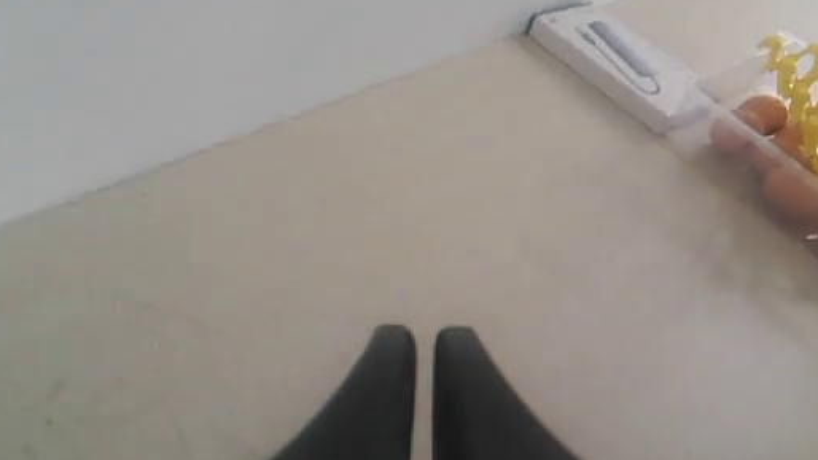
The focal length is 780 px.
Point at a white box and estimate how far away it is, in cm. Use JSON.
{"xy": [648, 81], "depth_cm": 80.0}
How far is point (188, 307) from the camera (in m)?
0.466
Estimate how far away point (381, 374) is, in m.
0.097
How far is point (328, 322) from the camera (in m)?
0.488
